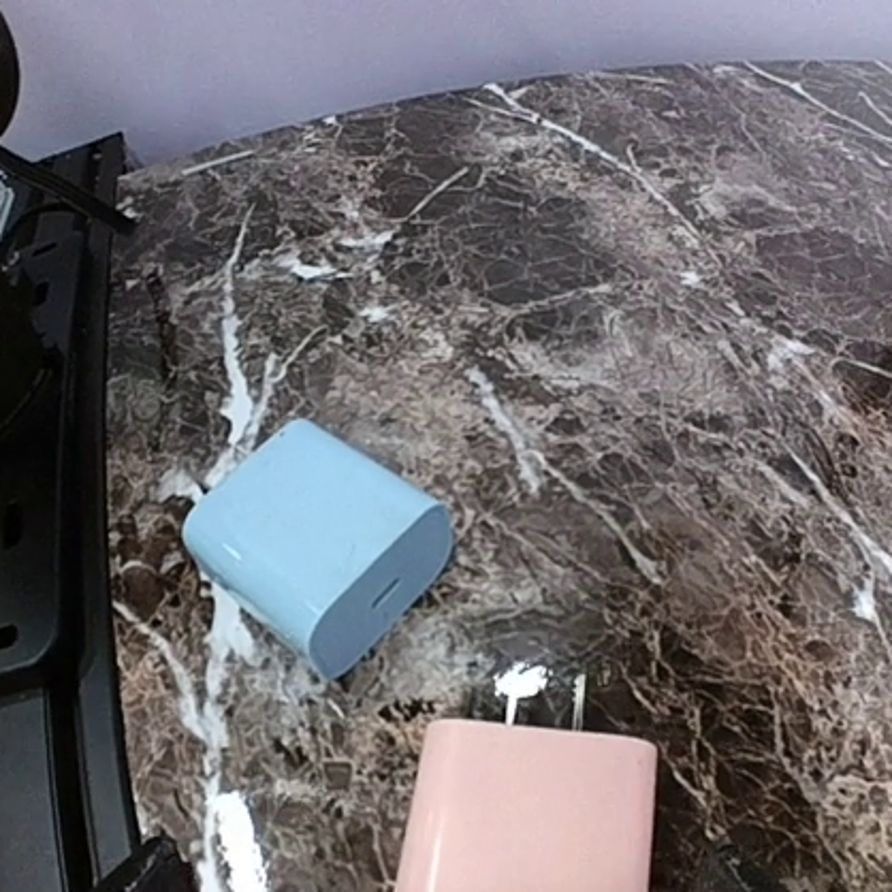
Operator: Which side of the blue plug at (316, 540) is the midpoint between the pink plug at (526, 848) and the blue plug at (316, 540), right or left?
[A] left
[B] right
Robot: B
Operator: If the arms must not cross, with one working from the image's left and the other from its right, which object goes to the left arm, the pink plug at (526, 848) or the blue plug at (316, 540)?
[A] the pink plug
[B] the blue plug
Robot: B
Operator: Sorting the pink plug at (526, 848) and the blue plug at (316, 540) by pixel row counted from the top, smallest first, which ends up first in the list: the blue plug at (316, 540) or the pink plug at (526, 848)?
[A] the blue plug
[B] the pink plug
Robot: A
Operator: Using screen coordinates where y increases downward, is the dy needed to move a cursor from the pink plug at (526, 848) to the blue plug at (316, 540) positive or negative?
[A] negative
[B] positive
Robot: A
